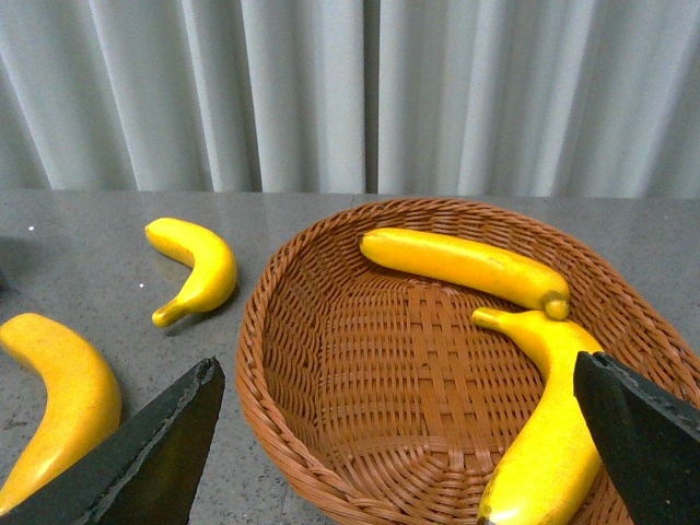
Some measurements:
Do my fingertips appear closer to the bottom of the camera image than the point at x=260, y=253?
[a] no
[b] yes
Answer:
b
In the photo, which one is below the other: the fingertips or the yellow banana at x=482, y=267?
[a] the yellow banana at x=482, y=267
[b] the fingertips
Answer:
b
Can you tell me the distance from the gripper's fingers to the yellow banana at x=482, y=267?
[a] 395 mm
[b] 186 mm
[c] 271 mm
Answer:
c
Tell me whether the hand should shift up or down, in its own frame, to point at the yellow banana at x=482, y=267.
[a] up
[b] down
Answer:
b
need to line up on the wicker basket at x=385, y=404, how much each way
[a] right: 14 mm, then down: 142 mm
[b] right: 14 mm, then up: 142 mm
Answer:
a
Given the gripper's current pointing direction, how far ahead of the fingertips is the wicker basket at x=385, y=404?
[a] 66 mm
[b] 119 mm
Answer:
b
